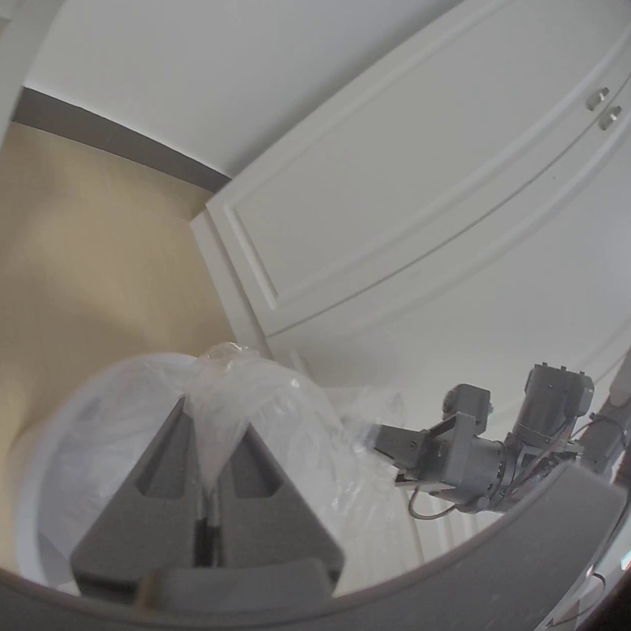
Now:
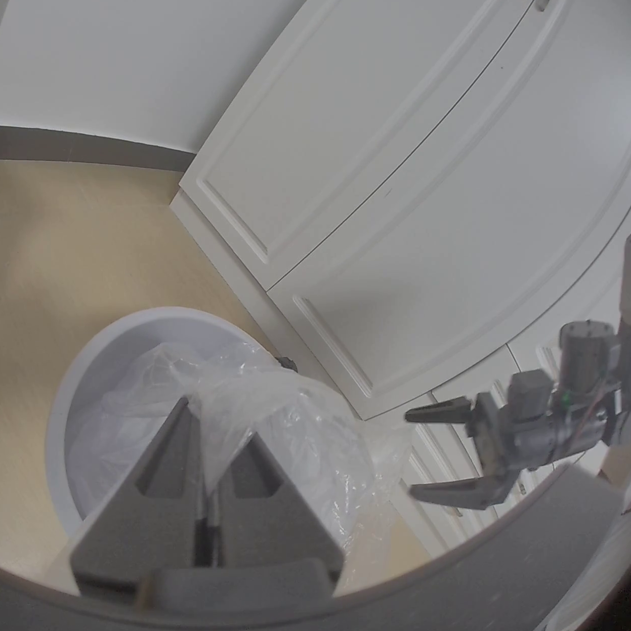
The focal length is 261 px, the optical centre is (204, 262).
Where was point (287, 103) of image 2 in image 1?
[337, 156]
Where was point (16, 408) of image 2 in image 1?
out of view
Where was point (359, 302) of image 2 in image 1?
[355, 374]
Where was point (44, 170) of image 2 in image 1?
[76, 152]
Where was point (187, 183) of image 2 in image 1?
[214, 206]
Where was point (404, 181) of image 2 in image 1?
[432, 266]
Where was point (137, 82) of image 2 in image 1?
[194, 91]
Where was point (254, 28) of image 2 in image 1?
[321, 71]
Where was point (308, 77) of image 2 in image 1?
[365, 136]
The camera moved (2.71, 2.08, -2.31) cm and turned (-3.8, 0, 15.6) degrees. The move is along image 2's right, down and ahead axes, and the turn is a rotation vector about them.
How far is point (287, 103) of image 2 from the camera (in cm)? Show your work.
Match in image 1: (337, 156)
Lens distortion: too large to triangulate
Estimated depth ≈ 51.1 cm
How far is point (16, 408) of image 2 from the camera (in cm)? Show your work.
Match in image 1: out of view, so can't triangulate
Estimated depth ≈ 27.3 cm
